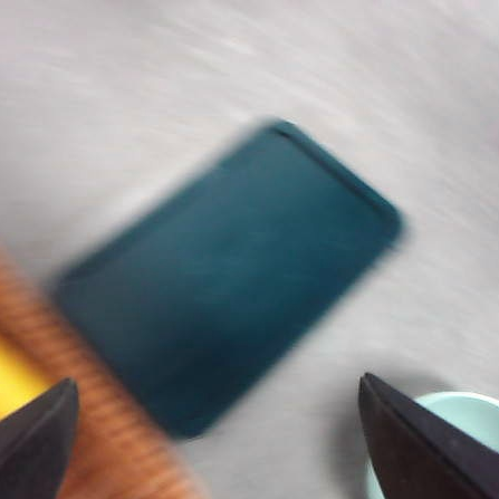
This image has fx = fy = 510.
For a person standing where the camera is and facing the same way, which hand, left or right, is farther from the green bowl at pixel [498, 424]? left
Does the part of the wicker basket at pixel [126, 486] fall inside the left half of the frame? yes
